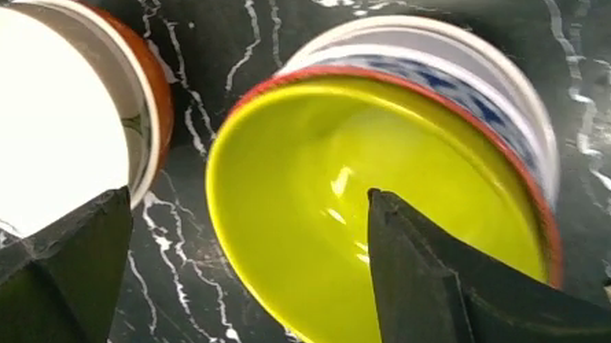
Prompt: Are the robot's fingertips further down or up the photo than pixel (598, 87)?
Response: The robot's fingertips are further down in the photo.

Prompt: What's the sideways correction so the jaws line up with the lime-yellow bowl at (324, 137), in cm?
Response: Probably 2.7 centimeters right.

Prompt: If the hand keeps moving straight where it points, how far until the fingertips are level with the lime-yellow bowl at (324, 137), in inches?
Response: 2.4 inches more.

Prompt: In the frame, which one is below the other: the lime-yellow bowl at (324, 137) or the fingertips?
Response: The fingertips appear below the lime-yellow bowl at (324, 137) in the frame.

